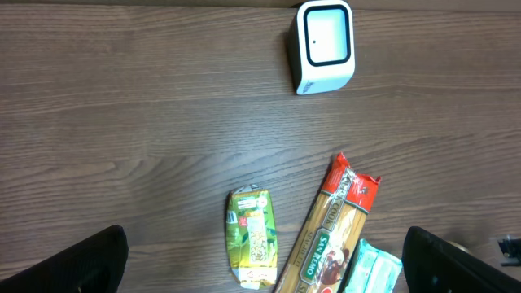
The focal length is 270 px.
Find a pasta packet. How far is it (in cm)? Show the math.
Pixel: (250, 220)
Opposite edges: (226, 236), (276, 236)
Size in the image = 276 − 226 = 50 px
Physical size ≈ 7.2 cm
Distance = focal length × physical size ÷ size in the image = 270 × 7.2 ÷ 50 = 38.9 cm
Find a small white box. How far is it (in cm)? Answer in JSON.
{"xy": [321, 43], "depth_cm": 39.2}
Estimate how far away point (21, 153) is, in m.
0.37
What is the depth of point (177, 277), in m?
0.38
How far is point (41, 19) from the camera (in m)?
0.40
